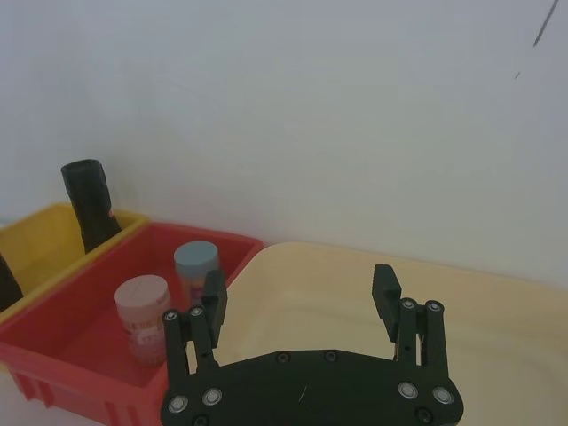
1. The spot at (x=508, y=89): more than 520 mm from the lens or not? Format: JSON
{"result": false}
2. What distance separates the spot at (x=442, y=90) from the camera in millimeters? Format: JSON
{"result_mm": 321}
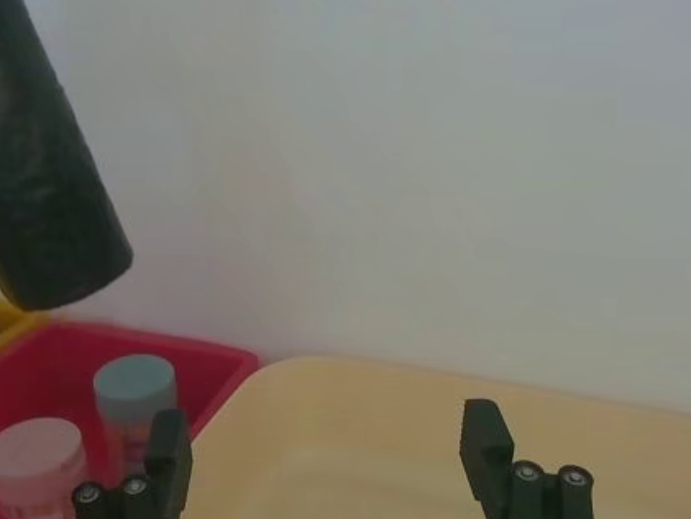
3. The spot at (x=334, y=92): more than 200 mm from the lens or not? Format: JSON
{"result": true}
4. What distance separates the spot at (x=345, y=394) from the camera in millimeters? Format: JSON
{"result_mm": 423}
